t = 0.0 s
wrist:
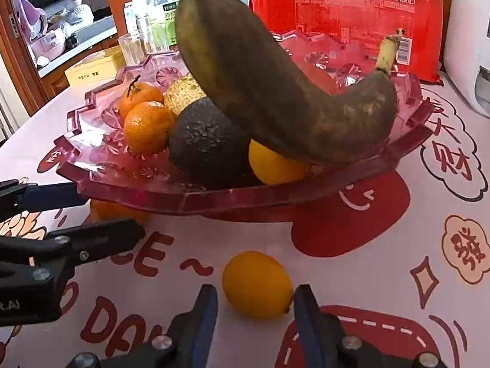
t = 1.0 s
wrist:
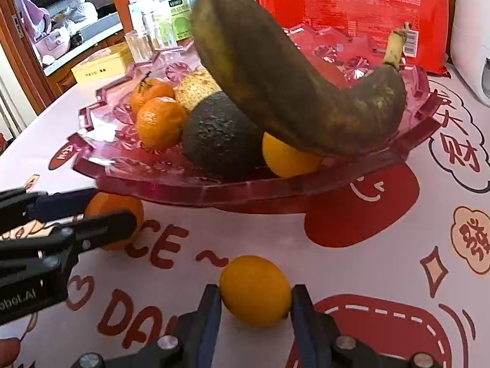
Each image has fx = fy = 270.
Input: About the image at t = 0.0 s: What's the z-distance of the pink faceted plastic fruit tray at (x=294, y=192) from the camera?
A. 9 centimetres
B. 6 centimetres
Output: A. 9 centimetres
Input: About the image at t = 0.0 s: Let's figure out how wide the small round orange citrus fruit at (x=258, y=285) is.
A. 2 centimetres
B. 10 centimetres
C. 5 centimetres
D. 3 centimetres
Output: D. 3 centimetres
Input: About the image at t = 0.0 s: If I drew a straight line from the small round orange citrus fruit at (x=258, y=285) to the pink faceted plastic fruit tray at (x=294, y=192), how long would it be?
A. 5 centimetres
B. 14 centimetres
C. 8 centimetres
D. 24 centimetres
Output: A. 5 centimetres
